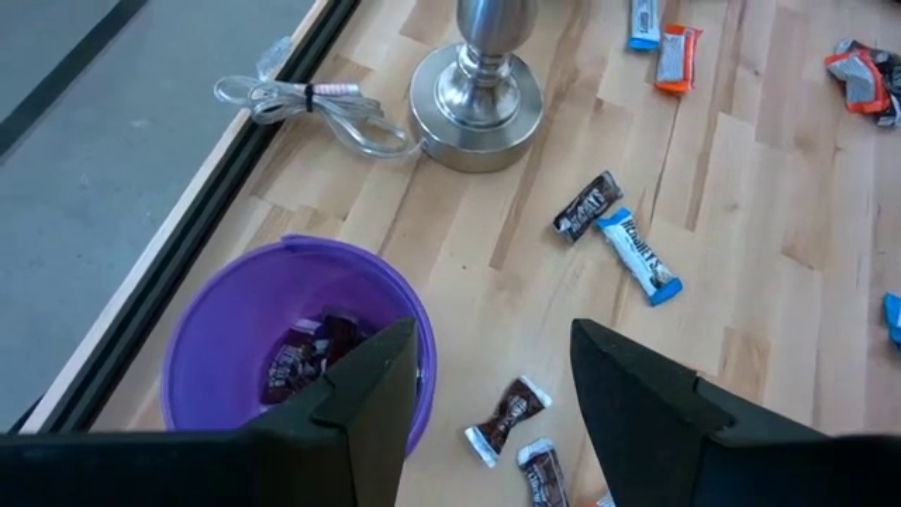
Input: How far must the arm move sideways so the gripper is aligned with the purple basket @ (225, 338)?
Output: left: 6.2 inches
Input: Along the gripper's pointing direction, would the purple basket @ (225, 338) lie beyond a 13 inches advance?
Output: nope
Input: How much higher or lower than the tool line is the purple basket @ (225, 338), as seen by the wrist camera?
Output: down: 3.6 inches
